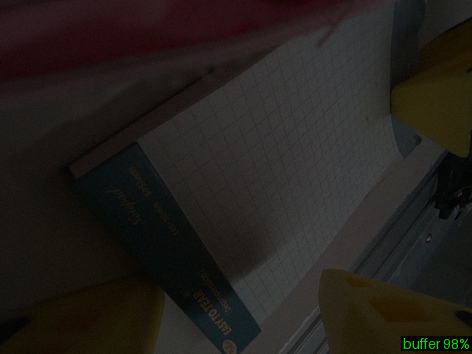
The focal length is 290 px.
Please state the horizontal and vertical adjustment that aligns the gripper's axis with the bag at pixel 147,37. 2.1 cm left, then 7.2 cm up
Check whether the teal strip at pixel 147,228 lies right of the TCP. no
